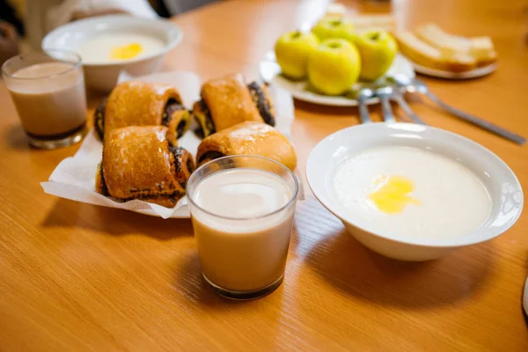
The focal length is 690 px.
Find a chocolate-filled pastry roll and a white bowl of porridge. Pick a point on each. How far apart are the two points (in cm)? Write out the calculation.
Chocolate-filled pastry roll: pixel (143, 166), depth: about 61.3 cm
White bowl of porridge: pixel (414, 188), depth: about 60.5 cm
Gap in the image plane: about 23.9 cm
Depth gap = 61.3 - 60.5 = 0.8 cm
Distance = sqrt(gap in the image plane^2 + depth gap^2) = sqrt(23.9^2 + 0.8^2) = 23.9 cm
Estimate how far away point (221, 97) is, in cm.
72.0
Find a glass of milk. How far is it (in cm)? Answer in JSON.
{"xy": [242, 223], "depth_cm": 51.3}
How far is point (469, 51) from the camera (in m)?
0.942
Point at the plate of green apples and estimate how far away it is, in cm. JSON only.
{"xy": [333, 62], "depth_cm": 81.0}
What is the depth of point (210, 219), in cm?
51.9
